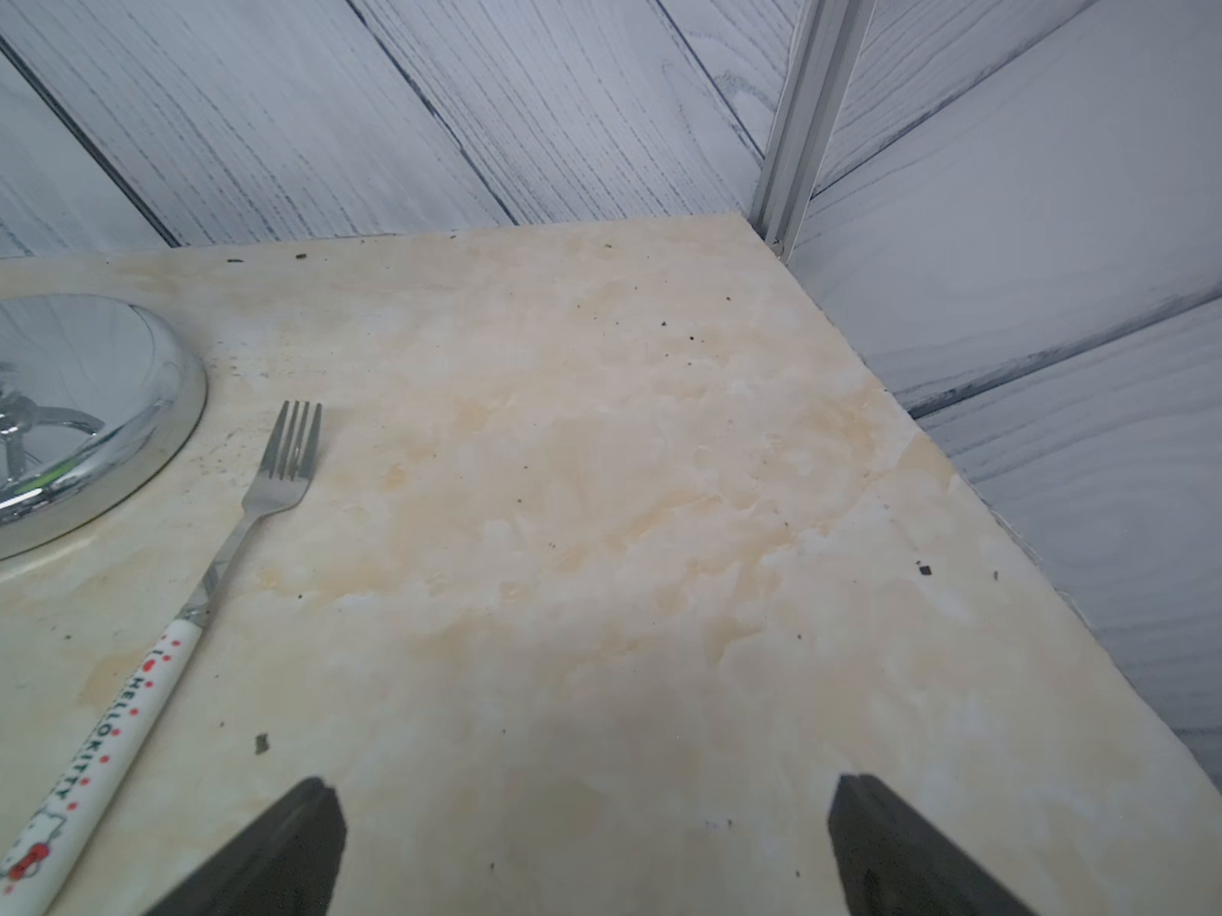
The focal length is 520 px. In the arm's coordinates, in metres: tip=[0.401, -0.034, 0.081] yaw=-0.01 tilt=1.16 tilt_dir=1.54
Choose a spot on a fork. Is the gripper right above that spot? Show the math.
Fork: at (279, 472)
Spot straight below the gripper: (580, 838)
Offset right in the picture ~ -0.128 m
Offset up in the picture ~ 0.118 m
Picture right, in the arm's axes = (cos(yaw), sin(yaw)) = (cos(-0.01), sin(-0.01)) = (1.000, -0.010)
Picture up, in the arm's axes = (-sin(yaw), cos(yaw)) = (0.010, 1.000)
Move = offset right * picture right + offset up * picture up = -0.128 * (1.000, -0.010) + 0.118 * (0.010, 1.000) = (-0.127, 0.119) m
New position = tip + move = (0.401, -0.034) + (-0.127, 0.119) = (0.274, 0.085) m
Length of the move = sqrt((-0.127)**2 + 0.119**2) = 0.174 m
Lined up (within 0.02 m)? 0.174 >= 0.02, so no
